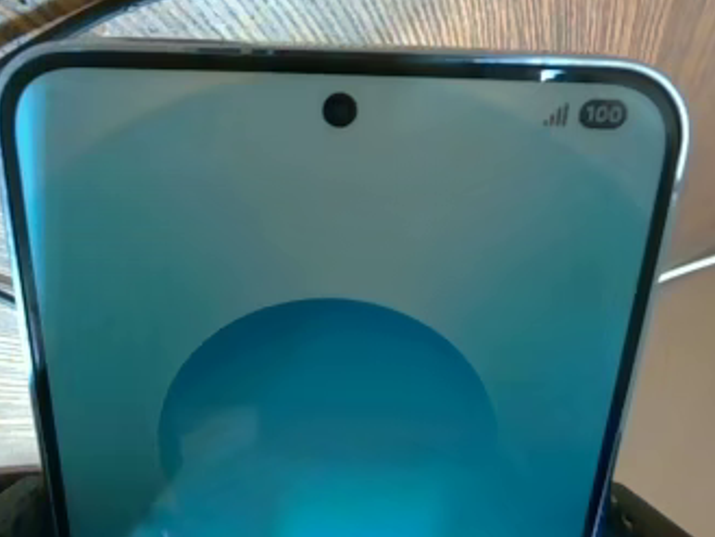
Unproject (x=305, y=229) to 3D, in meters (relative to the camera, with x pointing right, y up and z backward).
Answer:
(-0.006, 0.004, -0.073)

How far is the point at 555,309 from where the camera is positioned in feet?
0.253

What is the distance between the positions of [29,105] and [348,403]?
0.152 feet

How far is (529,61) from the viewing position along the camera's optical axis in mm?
68

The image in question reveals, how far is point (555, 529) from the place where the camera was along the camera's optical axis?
0.288 feet

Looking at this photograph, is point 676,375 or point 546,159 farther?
point 676,375

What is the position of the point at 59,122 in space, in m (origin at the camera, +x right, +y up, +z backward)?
(-0.030, 0.014, -0.068)

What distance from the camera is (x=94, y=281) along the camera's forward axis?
75 mm

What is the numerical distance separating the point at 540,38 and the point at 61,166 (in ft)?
0.606

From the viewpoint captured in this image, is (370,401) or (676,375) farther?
(676,375)

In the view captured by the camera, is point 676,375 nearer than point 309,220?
No

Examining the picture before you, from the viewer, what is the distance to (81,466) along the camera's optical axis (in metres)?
0.084

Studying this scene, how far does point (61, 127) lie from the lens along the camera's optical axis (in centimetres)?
6.9

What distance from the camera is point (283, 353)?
0.259ft

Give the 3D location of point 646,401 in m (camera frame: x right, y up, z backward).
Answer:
(0.348, -0.160, -0.865)

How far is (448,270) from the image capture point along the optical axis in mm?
75

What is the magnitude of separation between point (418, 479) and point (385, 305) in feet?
0.076

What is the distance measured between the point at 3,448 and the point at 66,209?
452 mm

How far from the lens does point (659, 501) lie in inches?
33.12

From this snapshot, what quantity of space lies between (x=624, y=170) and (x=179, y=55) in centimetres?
4.5
